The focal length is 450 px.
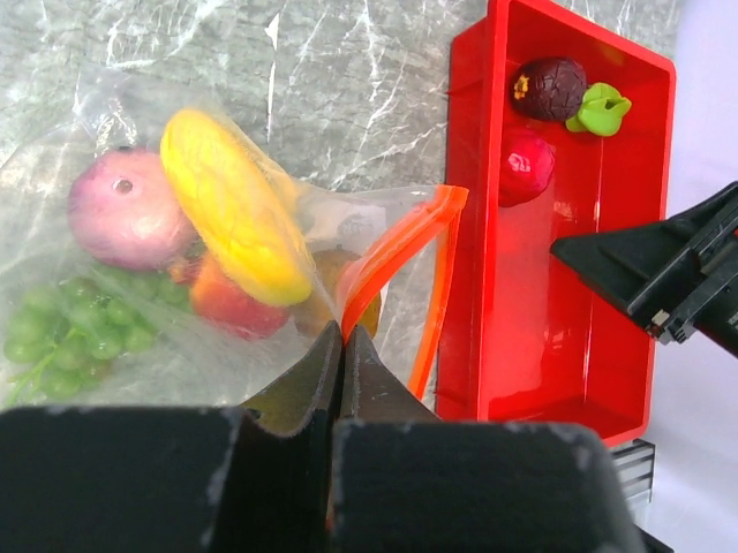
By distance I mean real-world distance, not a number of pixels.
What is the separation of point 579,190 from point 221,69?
431 millimetres

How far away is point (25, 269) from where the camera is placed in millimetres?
276

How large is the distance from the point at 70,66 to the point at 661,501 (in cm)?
91.0

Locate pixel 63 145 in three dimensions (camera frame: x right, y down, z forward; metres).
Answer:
(-0.192, -0.085, 0.282)

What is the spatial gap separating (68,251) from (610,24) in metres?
0.650

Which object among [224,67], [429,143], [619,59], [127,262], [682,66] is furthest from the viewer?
[682,66]

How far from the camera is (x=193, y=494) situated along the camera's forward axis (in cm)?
3.0

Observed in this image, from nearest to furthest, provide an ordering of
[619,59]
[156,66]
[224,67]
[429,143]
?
[156,66] → [224,67] → [429,143] → [619,59]

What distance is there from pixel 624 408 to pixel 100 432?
0.634 meters

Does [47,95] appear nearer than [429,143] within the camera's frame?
Yes

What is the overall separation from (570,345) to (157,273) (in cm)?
49.2

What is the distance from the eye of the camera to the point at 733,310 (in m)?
0.289

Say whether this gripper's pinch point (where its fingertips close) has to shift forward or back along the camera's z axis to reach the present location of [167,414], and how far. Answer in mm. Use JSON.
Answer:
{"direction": "back", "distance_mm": 116}

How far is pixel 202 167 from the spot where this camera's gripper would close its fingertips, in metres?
0.146

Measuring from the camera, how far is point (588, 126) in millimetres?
493

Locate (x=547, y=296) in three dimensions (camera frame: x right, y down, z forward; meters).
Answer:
(0.214, 0.020, 0.535)

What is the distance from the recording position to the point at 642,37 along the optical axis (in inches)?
23.94

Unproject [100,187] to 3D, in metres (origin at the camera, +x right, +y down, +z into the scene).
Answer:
(-0.154, -0.053, 0.258)

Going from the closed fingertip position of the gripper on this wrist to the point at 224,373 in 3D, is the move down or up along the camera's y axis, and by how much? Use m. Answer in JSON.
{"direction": "down", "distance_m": 0.054}

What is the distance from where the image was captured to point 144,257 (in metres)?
0.264

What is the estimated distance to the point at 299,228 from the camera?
0.794 ft

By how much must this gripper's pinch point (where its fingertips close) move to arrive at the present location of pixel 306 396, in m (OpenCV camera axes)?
(-0.006, 0.004, -0.064)

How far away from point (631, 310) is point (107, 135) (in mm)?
363

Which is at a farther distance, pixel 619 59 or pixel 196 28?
pixel 619 59

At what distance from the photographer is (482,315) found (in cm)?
38.0

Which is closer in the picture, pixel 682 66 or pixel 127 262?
pixel 127 262

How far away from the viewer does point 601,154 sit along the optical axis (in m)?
0.566
